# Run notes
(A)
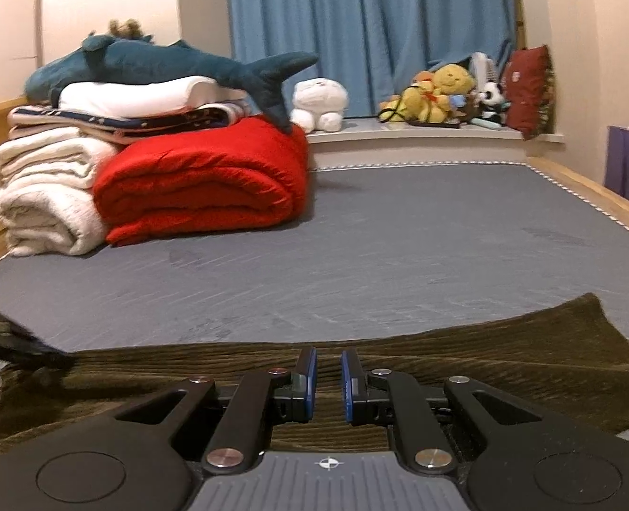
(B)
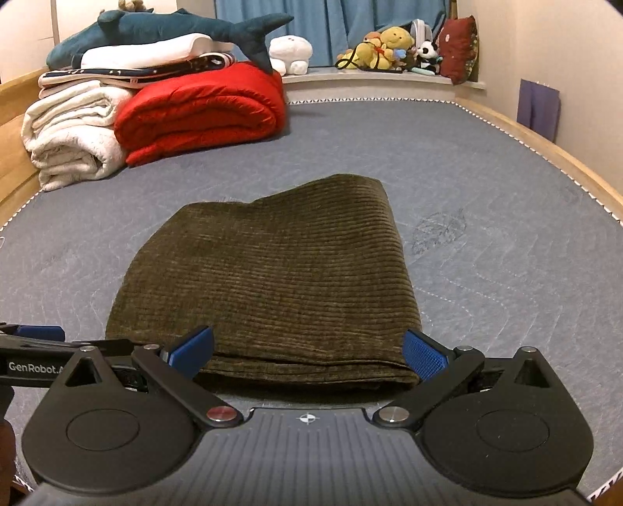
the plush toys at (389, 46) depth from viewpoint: 1164 millimetres
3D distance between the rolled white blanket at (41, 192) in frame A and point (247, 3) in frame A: 1489 millimetres
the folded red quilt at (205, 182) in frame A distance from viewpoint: 780 millimetres
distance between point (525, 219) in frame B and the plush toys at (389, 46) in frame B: 1291 millimetres
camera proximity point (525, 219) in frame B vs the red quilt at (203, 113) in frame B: point (525, 219) in frame B
